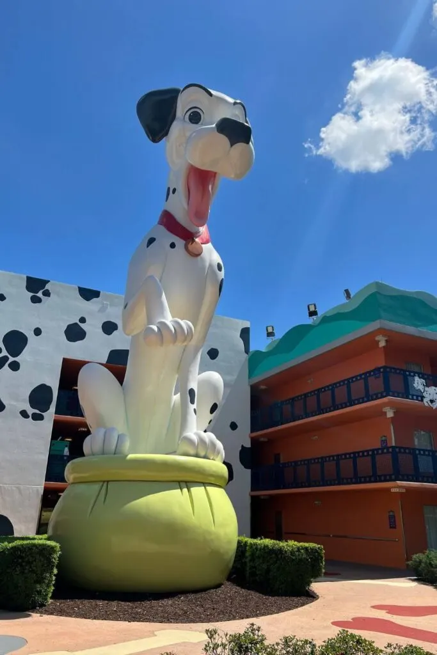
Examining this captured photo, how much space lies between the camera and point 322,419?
53.6 ft

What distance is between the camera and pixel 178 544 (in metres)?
6.44

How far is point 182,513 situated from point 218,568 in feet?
3.44

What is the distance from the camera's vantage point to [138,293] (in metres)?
7.46

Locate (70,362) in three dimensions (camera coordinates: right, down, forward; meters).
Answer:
(-5.21, 1.23, 17.88)

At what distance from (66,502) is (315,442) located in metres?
12.4

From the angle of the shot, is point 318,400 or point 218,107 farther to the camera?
point 318,400

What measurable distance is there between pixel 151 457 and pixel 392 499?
32.3ft

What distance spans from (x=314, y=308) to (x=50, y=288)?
33.4ft

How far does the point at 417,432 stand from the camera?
14953mm

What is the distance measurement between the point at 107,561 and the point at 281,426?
1225 centimetres

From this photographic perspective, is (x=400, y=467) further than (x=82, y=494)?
Yes

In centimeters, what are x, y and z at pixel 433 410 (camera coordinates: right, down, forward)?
(612, 238, 1441)

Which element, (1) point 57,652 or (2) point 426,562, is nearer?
(1) point 57,652

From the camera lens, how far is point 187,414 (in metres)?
7.41

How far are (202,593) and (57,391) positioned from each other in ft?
39.1

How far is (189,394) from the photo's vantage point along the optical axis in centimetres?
752

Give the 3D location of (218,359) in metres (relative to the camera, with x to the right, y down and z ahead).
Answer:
(0.00, 1.26, 19.75)

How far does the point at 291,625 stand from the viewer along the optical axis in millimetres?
5398

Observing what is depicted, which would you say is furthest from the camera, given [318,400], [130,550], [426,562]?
[318,400]

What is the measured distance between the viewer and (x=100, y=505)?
21.7 feet

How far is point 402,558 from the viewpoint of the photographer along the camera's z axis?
1334 cm

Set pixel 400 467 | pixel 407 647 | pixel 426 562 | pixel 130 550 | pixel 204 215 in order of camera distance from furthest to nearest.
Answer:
pixel 400 467 > pixel 426 562 > pixel 204 215 > pixel 130 550 > pixel 407 647
